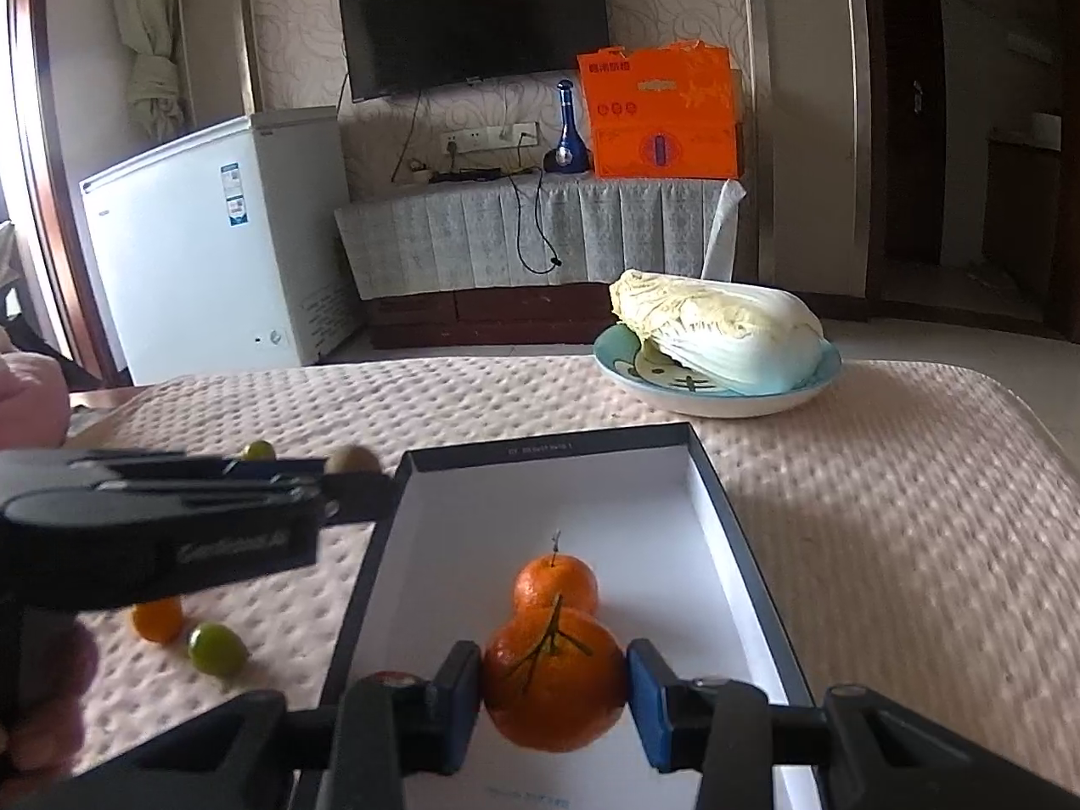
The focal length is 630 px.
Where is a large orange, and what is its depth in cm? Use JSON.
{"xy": [551, 666], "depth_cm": 12.6}
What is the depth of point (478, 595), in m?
0.32
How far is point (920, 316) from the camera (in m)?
2.04
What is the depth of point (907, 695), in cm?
23.3
